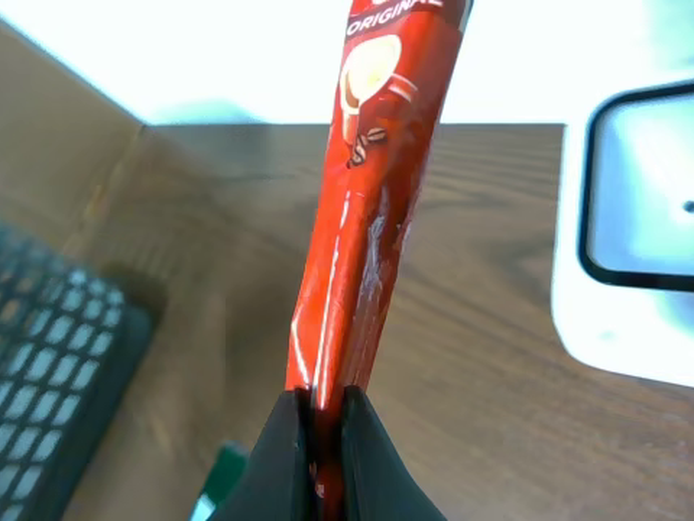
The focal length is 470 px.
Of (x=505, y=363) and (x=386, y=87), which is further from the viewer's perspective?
(x=505, y=363)

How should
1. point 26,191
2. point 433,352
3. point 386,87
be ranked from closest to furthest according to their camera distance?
point 386,87 → point 433,352 → point 26,191

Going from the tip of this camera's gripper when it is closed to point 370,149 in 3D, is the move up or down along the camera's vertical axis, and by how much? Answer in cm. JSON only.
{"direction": "up", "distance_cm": 5.5}

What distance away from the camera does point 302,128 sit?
1.672 feet

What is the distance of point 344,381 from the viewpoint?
0.277 feet

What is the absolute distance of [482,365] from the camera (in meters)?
0.29

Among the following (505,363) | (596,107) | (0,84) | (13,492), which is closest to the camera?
(596,107)

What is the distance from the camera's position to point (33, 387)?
40.7 centimetres

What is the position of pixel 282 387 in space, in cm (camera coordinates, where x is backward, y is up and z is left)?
(-36.7, -10.0, 5.1)

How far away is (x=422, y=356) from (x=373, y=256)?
0.771ft

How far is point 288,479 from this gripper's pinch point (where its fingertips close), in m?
0.03

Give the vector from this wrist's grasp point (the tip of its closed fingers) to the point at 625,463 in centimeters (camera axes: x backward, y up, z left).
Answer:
(-13.4, -6.1, -13.8)

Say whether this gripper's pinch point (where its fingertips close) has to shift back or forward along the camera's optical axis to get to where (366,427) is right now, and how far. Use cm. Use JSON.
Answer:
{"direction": "back", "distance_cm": 2.0}

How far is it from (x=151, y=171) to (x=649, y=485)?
0.69 meters

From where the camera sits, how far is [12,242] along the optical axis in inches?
15.35

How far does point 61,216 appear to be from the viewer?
750mm

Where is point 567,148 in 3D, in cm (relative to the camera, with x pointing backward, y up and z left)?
(-22.6, 5.2, -10.3)

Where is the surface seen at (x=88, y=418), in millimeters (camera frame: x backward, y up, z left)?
(-457, -161, 262)

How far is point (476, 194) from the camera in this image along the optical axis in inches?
13.46

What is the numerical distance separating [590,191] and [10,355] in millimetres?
451

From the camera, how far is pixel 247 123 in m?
0.59

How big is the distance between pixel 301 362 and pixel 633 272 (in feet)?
0.56

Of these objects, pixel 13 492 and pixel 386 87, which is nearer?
pixel 386 87

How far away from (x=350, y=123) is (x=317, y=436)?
5.9cm

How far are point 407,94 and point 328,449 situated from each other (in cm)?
6.6

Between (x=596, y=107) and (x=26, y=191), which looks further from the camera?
(x=26, y=191)

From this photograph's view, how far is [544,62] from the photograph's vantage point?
0.946 ft
